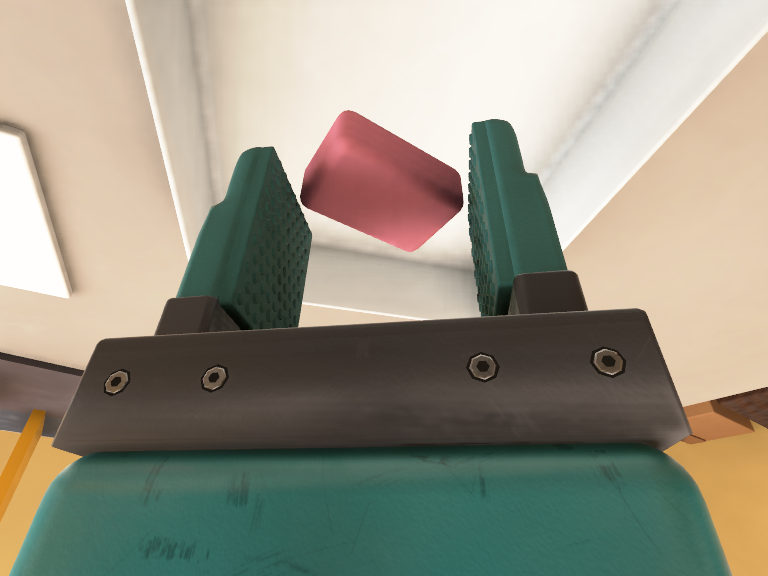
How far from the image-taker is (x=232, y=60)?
19.6cm

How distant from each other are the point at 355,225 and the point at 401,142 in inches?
1.14

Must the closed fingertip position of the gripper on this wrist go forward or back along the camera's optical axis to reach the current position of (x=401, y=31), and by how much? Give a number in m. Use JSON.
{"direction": "forward", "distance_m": 0.057}

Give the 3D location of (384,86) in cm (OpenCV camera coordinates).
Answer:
(0.0, -9.9, 20.5)

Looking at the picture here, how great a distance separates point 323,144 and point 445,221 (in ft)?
0.14

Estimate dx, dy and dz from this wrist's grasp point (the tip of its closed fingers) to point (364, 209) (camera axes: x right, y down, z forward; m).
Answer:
(-0.005, 0.007, 0.001)

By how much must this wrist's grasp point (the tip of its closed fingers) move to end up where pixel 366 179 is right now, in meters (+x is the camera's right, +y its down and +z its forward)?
(-0.004, 0.000, -0.009)

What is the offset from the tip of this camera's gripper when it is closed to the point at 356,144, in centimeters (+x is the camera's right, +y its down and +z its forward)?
(-0.6, -0.7, -1.6)

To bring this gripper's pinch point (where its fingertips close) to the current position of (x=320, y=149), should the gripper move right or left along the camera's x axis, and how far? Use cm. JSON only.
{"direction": "left", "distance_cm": 1.8}

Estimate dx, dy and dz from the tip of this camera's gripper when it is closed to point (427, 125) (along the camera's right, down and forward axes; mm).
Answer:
(24, -55, 95)

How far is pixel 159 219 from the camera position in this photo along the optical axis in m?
0.29

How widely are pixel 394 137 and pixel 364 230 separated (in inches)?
1.19

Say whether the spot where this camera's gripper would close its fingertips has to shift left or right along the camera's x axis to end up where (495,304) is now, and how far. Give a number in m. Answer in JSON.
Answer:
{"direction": "right", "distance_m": 0.024}

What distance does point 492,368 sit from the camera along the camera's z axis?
0.06 meters

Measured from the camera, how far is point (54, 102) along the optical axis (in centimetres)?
21.9

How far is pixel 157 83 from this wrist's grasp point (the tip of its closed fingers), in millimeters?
99

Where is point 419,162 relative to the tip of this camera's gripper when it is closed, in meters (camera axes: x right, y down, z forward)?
(0.012, -0.006, -0.004)

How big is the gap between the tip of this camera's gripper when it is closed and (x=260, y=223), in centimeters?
4.1

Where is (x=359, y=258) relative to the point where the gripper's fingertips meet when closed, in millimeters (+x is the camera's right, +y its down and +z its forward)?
(-17, 10, 176)

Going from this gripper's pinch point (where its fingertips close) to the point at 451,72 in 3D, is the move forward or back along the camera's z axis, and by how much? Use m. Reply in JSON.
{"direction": "forward", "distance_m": 0.071}
